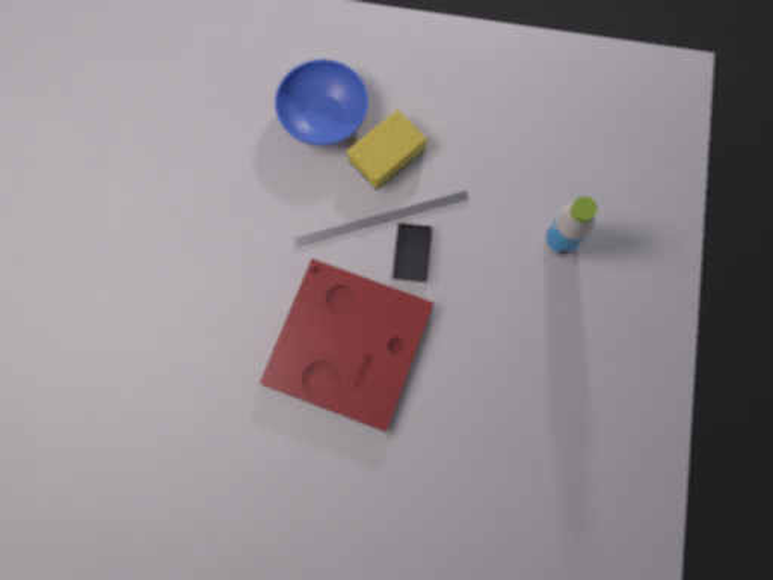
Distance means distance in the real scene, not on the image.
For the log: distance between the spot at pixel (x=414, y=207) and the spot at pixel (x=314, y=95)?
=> 8.9 inches
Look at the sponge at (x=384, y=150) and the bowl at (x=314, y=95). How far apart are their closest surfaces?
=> 0.5 inches
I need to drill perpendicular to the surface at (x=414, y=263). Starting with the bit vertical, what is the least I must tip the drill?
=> 0 degrees
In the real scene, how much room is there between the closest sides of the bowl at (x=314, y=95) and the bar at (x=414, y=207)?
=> 4.4 inches
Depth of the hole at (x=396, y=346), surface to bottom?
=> 0.4 inches
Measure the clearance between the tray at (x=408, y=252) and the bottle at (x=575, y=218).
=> 6.1 inches
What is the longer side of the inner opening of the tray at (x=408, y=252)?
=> 2.9 inches
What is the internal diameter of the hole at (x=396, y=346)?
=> 0.9 inches
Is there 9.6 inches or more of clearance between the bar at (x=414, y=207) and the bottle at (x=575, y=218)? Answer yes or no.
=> No
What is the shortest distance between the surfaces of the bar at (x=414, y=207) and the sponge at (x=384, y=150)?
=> 1.4 inches
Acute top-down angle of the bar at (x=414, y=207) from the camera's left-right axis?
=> 16 degrees
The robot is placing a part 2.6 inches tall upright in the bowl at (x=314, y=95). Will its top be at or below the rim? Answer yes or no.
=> No
